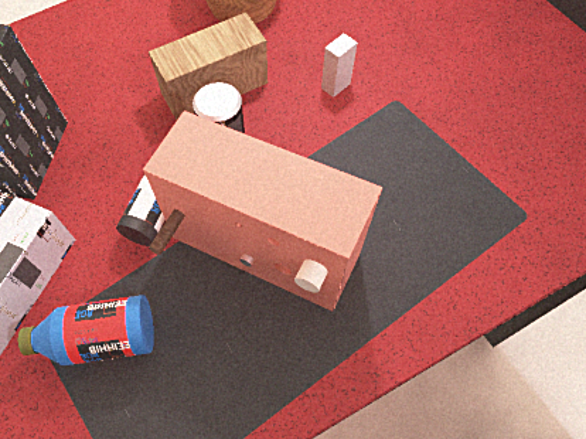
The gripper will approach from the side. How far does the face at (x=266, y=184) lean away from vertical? 90°
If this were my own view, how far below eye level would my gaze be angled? 62°
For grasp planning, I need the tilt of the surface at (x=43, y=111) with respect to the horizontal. 90°
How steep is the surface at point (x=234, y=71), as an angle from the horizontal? 90°
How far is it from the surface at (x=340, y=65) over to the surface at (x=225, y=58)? 15 cm
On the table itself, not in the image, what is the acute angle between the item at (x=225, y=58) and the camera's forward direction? 59°
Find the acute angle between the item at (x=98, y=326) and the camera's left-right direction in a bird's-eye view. 10°
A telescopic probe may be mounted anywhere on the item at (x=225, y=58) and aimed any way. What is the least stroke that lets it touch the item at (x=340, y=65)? 8 cm
